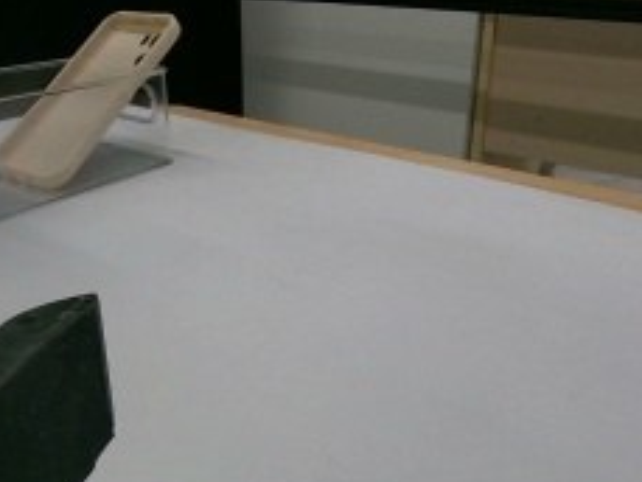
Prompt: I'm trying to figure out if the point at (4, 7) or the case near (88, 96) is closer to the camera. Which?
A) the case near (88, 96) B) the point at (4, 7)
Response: A)

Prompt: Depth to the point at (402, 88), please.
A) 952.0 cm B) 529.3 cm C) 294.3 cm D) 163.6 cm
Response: D)

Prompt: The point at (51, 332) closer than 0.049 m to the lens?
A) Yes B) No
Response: B)

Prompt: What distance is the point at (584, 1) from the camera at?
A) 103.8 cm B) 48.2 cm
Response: A)

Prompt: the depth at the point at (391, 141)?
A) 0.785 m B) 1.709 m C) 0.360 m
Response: B)

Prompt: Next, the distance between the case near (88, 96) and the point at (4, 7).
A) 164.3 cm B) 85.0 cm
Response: B)

